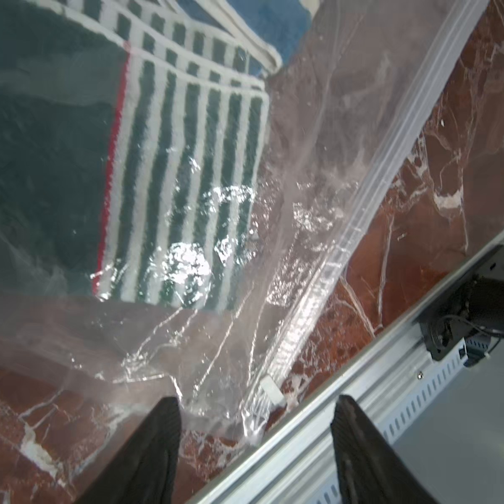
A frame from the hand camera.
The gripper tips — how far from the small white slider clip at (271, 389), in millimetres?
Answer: Approximately 202 mm.
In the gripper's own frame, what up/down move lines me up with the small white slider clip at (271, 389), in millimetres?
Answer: Down by 154 mm.
